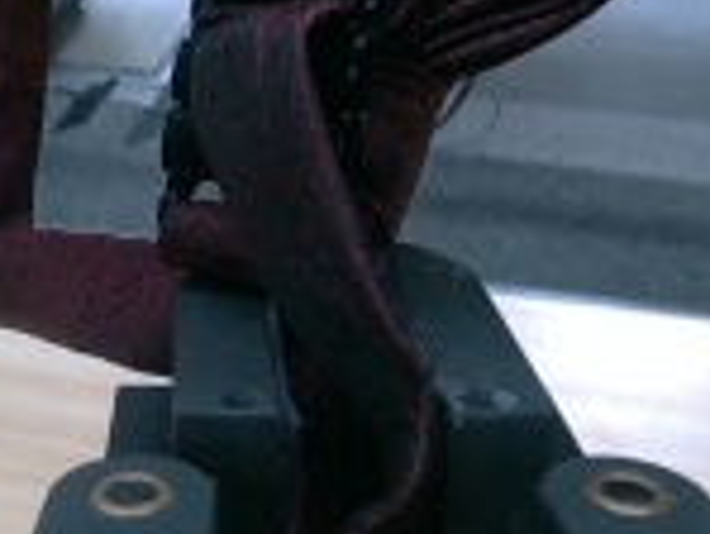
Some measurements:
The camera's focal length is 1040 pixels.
Looking at this photo, what's the depth of the point at [69, 488]? Answer: 2.8 inches
How much distance lies between the point at [431, 69] and the point at [288, 493], point to point? Answer: 1.6 inches
Measure how much further back the point at [650, 197] is relative to the point at [212, 121]. Answer: 58.2 inches
From the camera, how far is the point at [288, 493]? Answer: 3.2 inches
